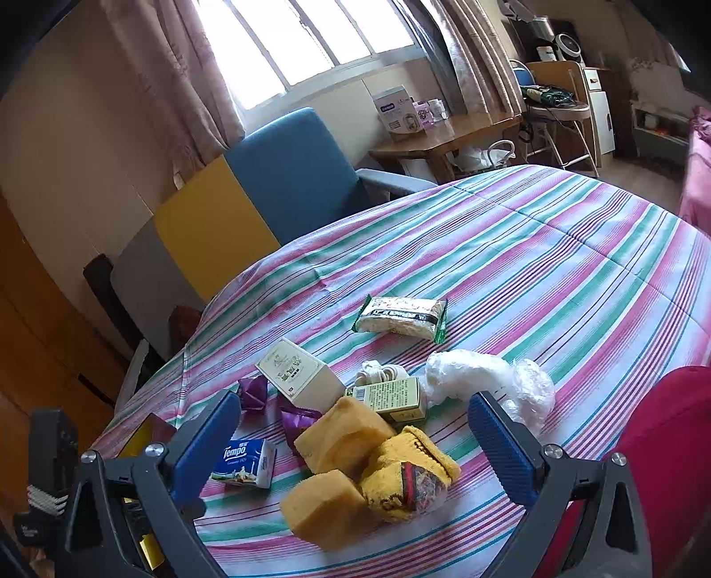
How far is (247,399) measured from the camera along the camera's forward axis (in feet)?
1.01

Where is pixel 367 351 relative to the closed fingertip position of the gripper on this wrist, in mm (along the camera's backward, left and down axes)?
(-188, -16, 9)

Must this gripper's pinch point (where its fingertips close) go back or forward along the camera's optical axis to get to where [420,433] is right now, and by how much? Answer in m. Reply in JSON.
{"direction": "forward", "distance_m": 0.057}

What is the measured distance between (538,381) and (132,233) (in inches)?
59.24

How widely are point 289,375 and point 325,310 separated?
6.21 inches

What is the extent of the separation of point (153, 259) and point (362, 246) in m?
0.89

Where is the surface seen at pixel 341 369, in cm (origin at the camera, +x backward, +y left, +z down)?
(-31.5, 1.3, 6.8)

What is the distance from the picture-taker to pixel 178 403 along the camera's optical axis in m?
0.42

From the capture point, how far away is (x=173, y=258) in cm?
87.1

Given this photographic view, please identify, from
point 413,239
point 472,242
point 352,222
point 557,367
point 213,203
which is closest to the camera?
point 557,367

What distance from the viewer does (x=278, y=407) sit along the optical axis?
314mm

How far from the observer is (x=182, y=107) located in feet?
2.26

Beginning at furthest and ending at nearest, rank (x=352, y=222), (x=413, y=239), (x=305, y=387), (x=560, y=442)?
1. (x=352, y=222)
2. (x=413, y=239)
3. (x=305, y=387)
4. (x=560, y=442)

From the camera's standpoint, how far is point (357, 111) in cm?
105.2

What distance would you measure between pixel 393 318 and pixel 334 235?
0.888 ft

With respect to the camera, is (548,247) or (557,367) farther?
(548,247)

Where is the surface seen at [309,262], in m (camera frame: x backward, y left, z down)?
(-0.485, 0.079, -0.089)

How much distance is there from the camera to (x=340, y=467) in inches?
6.85

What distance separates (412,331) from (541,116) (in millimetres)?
1554

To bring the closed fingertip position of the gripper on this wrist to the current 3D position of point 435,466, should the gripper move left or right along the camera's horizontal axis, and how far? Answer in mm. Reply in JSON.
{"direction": "right", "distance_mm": 55}

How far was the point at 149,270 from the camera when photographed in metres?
0.87

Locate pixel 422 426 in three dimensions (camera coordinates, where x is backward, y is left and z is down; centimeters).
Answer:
(-21.8, -6.0, 10.0)

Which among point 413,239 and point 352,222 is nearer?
point 413,239

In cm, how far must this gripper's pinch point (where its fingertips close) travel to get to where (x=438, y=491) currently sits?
9.6

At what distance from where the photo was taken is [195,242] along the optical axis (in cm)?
87.1

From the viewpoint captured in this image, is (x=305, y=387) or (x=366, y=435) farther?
(x=305, y=387)

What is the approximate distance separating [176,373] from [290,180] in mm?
721
